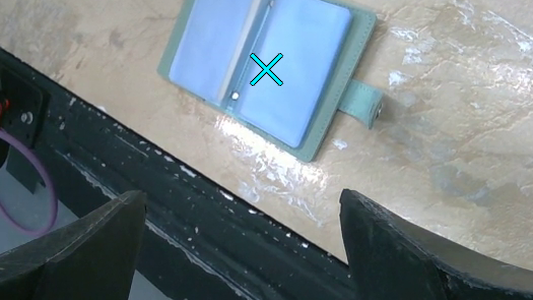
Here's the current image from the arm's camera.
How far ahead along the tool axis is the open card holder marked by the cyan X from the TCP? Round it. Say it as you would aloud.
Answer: fourteen centimetres
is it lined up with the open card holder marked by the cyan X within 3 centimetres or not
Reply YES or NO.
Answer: NO
